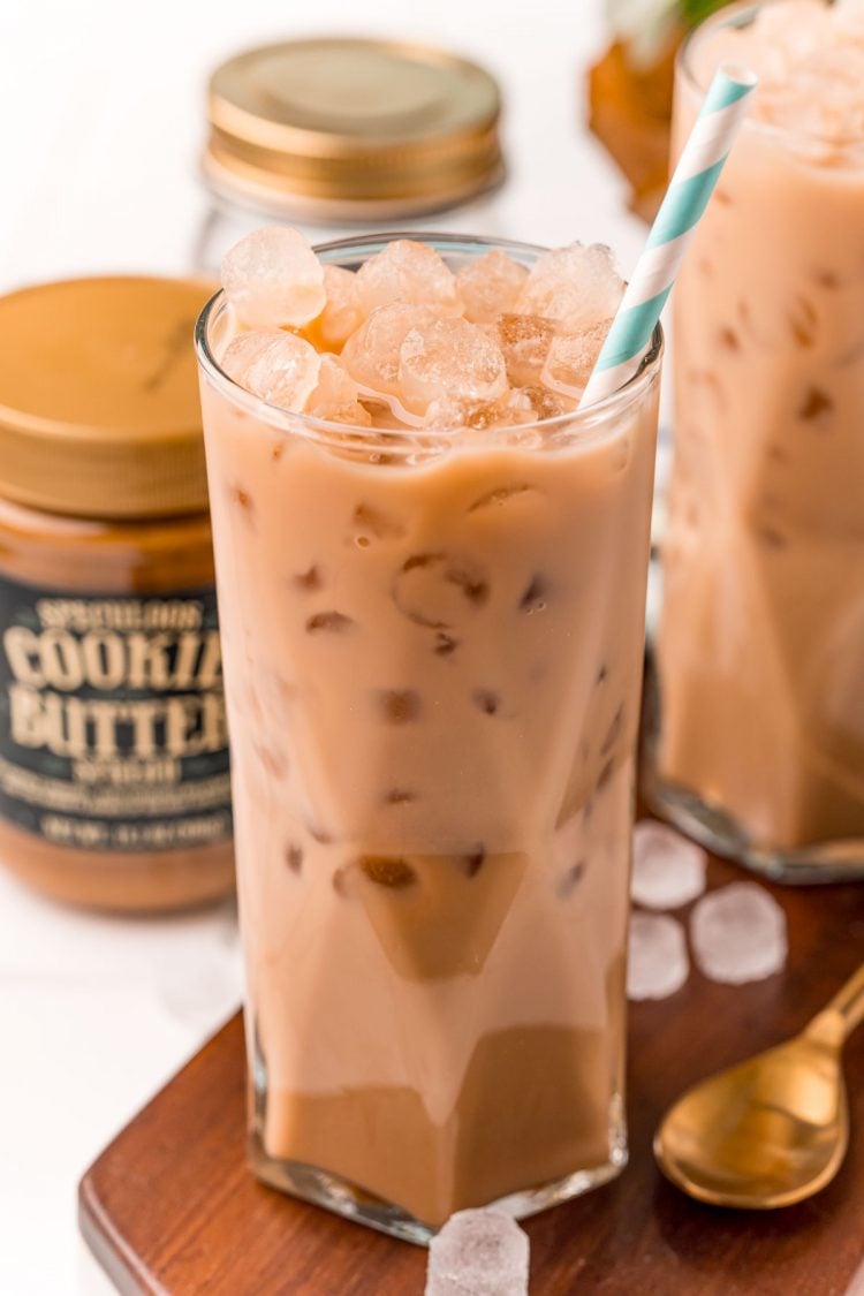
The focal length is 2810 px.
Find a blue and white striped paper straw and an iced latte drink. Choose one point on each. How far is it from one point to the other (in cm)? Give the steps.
Blue and white striped paper straw: at (673, 230), depth ≈ 44.8 cm
Iced latte drink: at (431, 713), depth ≈ 46.6 cm
Difference in the image plane ≈ 8.6 cm
Depth difference = 46.6 - 44.8 = 1.8 cm
Total distance = √(difference in the image plane² + depth difference²) = √(8.6² + 1.8²) = 8.8 cm
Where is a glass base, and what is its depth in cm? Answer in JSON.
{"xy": [404, 1221], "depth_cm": 52.7}
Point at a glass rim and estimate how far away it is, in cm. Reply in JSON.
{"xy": [416, 436], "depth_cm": 44.0}
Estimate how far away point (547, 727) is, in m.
0.47
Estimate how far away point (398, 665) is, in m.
0.46
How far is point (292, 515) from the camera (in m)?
0.46
